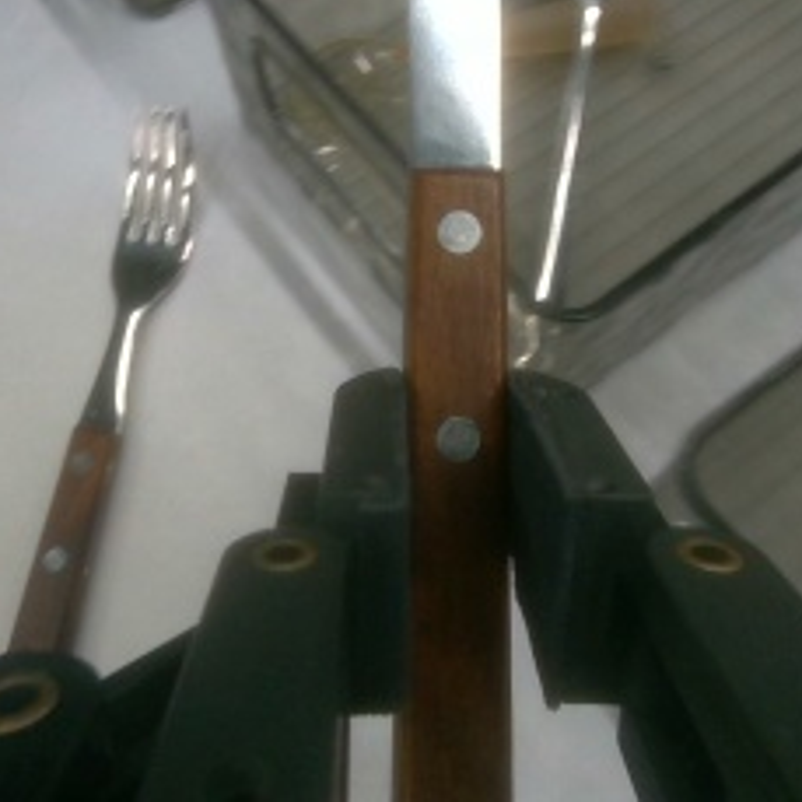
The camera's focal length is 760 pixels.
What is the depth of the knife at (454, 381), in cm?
8.5
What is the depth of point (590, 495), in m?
0.069
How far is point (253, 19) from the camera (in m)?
0.184
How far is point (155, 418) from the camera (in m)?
0.222
